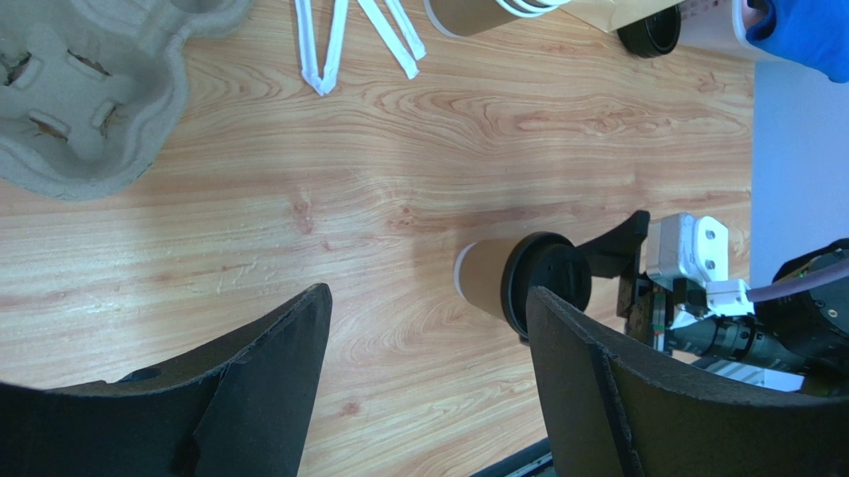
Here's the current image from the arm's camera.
how far from the cup at pixel 502,267 are the gripper tips right now
Roughly is fine.
Answer:
191 millimetres.
